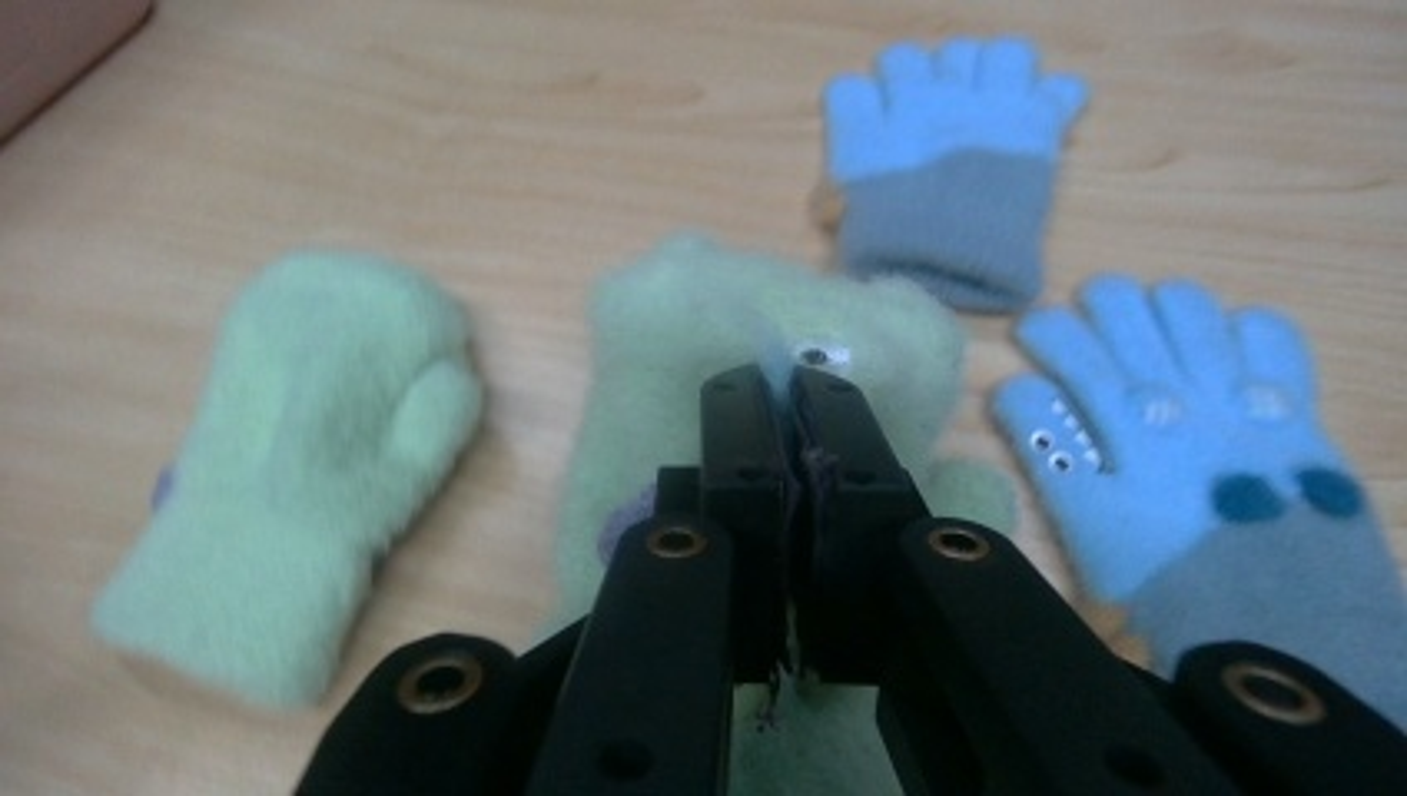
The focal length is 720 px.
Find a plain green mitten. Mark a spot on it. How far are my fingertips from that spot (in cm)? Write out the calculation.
Where the fingertips would meet: at (759, 439), depth ≈ 11.2 cm
Plain green mitten: at (330, 432), depth ≈ 17.3 cm
Forward = object depth − fingertip depth = 17.3 − 11.2 = 6.1 cm
Right of the fingertips ≈ -9.8 cm
Down from the fingertips ≈ 0.2 cm
Total distance = √(forward² + right² + down²) = √(6.1² + (-9.8)² + 0.2²) = 11.5 cm
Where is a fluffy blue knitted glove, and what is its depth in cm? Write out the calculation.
Position in the image: (944, 127)
Edges: (828, 133), (1050, 188)
Size in the image = √((1050 − 828)² + (188 − 133)²) = 229 px
True size ≈ 7.4 cm
Distance = focal length × true size / size in the image = 720 × 7.4 / 229 = 23.3 cm
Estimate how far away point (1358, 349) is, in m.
0.20
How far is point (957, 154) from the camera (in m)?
0.23
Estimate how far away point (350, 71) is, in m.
0.28
